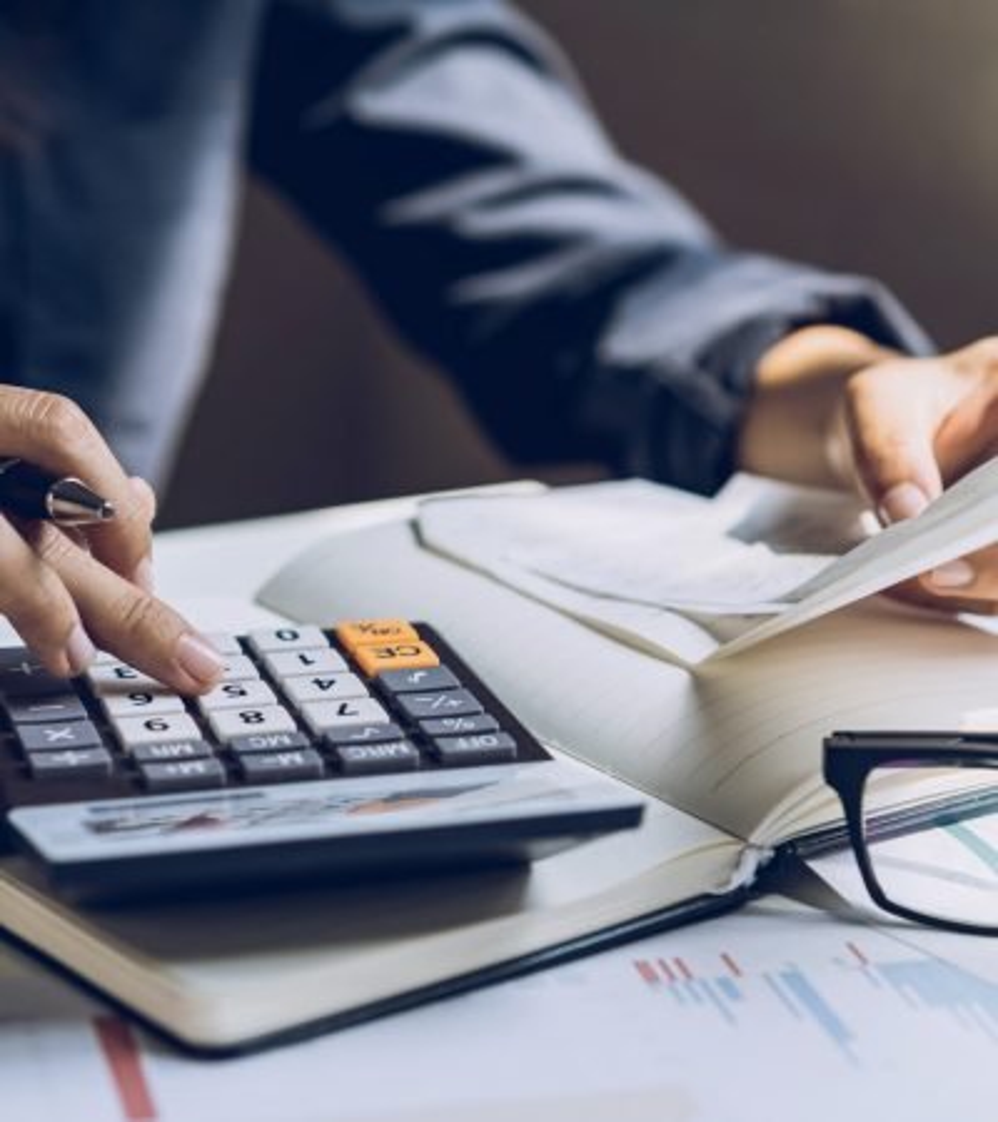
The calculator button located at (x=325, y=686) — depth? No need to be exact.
Roughly 25 inches.
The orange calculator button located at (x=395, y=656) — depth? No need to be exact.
Roughly 26 inches.
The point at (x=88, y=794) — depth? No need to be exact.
Roughly 23 inches.
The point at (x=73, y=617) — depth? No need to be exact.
Roughly 25 inches.
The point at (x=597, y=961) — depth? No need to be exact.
Roughly 23 inches.
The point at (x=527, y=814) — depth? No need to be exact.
Roughly 23 inches.
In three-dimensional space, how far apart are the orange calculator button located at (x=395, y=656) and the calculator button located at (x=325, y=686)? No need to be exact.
I get 1 inch.
